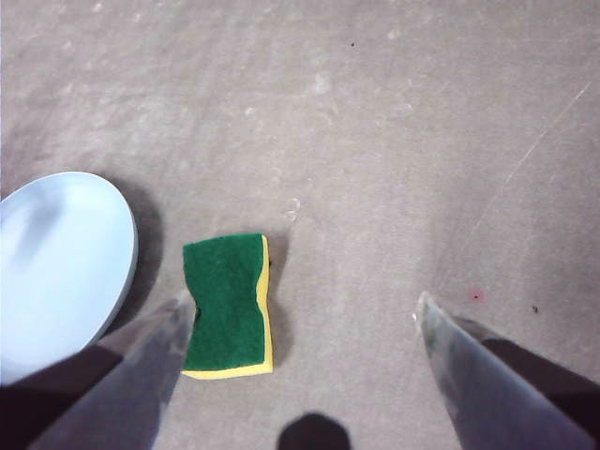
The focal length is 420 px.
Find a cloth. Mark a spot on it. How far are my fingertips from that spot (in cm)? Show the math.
Where the fingertips would meet: at (307, 305), depth ≈ 13.4 cm
Cloth: at (229, 305), depth ≈ 30.3 cm
Ahead = object depth - fingertip depth = 30.3 - 13.4 = 16.9 cm
Right of the fingertips ≈ -5.6 cm
Down from the fingertips ≈ 3.3 cm
Distance = √(ahead² + right² + down²) = √(16.9² + (-5.6)² + 3.3²) = 18.1 cm
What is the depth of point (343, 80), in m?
0.412
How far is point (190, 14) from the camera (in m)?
0.516
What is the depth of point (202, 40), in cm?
48.9
